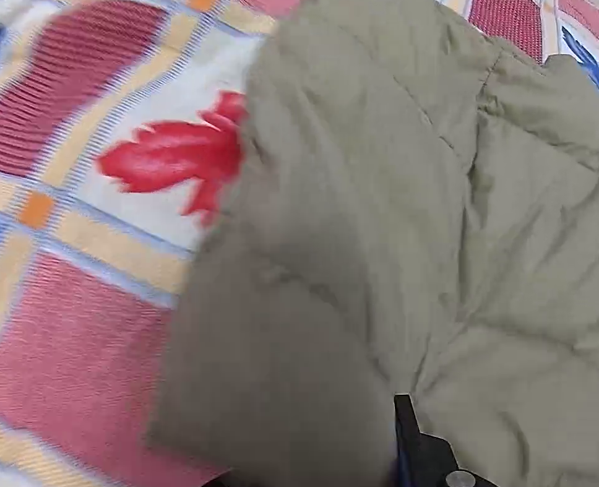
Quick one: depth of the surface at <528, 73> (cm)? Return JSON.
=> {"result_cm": 23.7}
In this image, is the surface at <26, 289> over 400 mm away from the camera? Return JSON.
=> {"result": false}
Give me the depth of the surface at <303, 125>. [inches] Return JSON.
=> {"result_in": 7.4}
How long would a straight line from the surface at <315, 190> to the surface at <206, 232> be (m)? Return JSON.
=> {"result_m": 0.062}
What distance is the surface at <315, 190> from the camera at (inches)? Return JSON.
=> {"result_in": 6.8}
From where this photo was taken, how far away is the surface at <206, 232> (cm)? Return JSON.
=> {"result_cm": 19.6}
